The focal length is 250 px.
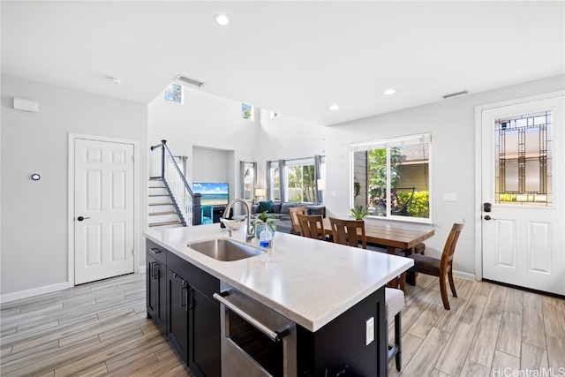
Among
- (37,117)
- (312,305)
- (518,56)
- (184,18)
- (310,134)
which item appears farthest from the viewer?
(310,134)

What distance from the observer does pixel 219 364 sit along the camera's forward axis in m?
1.40

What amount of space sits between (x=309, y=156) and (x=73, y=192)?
17.4ft

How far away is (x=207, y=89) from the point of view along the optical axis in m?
3.36

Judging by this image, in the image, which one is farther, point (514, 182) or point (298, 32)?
point (514, 182)

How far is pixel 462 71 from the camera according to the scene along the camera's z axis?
2.83 m

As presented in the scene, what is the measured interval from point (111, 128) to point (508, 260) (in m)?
5.73

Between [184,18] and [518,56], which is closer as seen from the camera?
[184,18]

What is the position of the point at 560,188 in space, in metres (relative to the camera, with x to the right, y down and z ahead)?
(3.25, 0.00, 2.91)

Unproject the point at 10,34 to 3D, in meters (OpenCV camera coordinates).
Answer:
(-2.35, -1.33, 2.15)

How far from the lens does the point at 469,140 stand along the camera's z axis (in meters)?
3.53

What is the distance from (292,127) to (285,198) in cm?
219

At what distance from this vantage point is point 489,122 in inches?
133

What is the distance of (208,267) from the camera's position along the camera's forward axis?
1396 millimetres

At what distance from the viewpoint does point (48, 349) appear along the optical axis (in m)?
2.07

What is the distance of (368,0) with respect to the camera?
69.4 inches

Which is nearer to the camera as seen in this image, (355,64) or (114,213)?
(355,64)

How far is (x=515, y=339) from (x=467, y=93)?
300 cm

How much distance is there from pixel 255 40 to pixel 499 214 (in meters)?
3.72

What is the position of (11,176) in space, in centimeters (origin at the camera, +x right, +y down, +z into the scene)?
(-317, -14, 292)

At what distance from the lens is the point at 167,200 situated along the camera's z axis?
17.9 ft

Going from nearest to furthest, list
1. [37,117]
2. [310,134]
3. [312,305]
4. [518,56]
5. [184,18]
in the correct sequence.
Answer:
[312,305], [184,18], [518,56], [37,117], [310,134]

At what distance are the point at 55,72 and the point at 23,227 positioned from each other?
1868 mm
